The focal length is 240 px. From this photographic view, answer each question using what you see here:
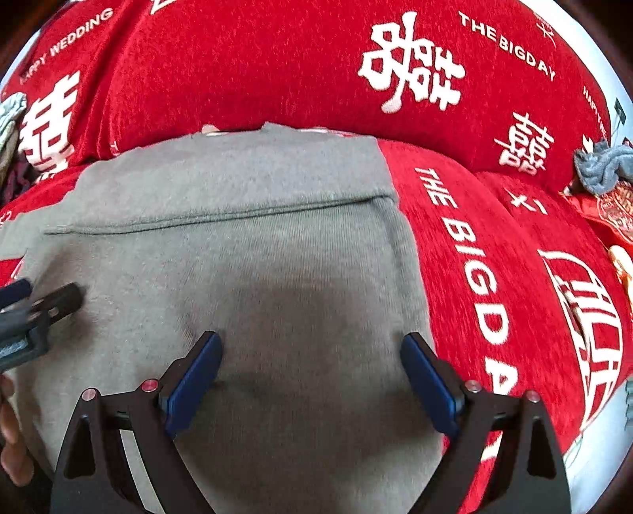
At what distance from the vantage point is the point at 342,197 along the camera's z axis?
0.176 metres

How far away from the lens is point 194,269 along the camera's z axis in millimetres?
141

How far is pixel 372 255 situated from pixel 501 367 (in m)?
0.119

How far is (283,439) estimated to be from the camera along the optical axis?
0.087 m

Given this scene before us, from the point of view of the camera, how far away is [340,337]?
4.70 inches

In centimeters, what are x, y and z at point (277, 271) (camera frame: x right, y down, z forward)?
(-1.9, 0.1, 14.2)

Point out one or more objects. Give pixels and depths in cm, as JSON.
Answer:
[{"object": "red cover", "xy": [276, 67], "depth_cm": 27.0}]

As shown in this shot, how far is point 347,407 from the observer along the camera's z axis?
0.319ft

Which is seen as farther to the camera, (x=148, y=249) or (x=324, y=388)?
(x=148, y=249)

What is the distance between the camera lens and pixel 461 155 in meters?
0.378

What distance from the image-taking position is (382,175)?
204 mm

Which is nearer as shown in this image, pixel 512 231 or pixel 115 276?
pixel 115 276

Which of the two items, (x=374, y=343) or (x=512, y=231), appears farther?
(x=512, y=231)

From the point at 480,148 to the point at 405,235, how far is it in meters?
0.414

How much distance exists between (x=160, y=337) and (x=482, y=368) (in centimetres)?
19.1

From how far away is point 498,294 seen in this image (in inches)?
5.76

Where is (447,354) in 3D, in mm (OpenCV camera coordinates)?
(79, 49, 119)

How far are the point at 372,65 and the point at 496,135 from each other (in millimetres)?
294
